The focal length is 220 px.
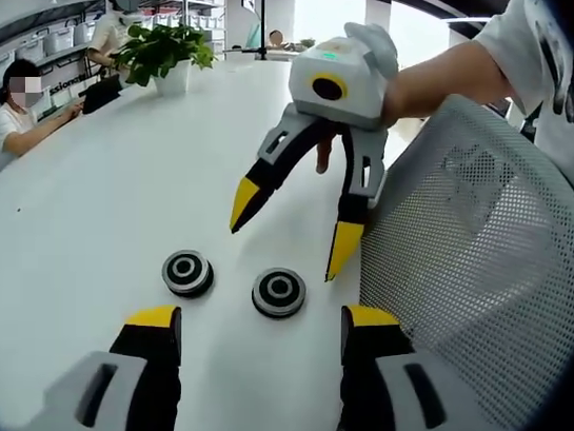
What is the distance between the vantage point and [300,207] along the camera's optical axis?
26.3 centimetres

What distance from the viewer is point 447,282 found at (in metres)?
0.145

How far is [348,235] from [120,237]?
0.785ft

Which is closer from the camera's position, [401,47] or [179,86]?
[179,86]

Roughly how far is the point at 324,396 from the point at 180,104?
0.717 meters

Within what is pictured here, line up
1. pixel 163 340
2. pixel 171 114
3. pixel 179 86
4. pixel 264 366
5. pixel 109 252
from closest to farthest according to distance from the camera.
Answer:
pixel 163 340
pixel 264 366
pixel 109 252
pixel 171 114
pixel 179 86

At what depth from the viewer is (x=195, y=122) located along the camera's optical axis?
0.439 metres

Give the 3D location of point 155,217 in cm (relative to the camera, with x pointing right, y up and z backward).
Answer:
(-15.4, -0.4, -23.1)

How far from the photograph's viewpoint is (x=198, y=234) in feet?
0.724

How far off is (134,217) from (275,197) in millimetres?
179

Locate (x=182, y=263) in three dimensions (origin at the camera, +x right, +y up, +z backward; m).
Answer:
(-0.088, -0.042, -0.172)

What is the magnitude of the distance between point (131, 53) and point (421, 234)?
856mm

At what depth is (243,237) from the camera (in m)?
0.223

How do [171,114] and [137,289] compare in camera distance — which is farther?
[171,114]

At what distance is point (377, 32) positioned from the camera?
11.3cm

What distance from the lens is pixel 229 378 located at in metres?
0.127

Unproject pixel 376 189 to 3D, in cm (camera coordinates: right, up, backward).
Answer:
(7.1, 2.0, -16.6)

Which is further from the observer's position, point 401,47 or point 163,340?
point 401,47

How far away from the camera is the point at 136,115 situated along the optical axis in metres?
0.502

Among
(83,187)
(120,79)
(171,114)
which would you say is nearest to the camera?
(83,187)

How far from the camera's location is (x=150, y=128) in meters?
0.424

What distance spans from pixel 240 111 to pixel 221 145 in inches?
7.55
